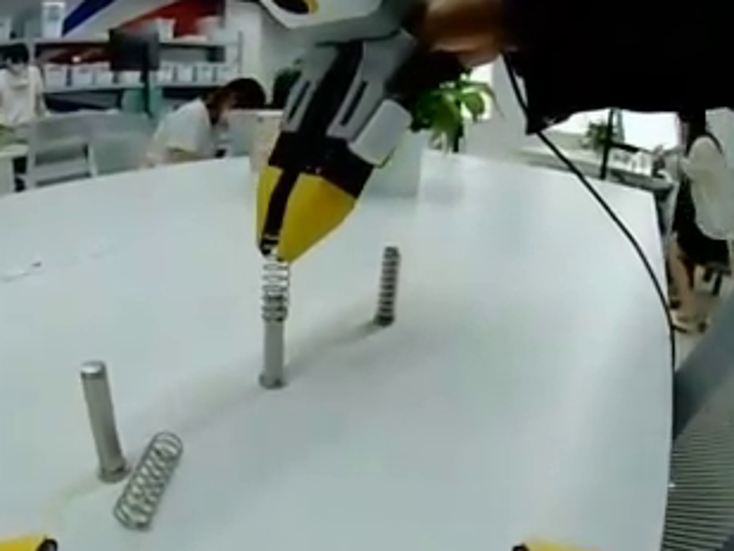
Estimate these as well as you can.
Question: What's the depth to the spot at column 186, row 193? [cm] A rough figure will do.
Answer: The spot at column 186, row 193 sits about 88 cm away.

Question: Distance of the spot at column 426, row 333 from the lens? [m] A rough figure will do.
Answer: About 0.37 m from the camera.

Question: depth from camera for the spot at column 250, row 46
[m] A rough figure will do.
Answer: Depth: 6.31 m.

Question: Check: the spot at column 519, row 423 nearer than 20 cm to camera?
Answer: No.

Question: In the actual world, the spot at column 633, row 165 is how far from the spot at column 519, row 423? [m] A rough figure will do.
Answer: Just about 3.42 m.

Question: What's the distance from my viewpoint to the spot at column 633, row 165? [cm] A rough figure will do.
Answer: The depth is 307 cm.

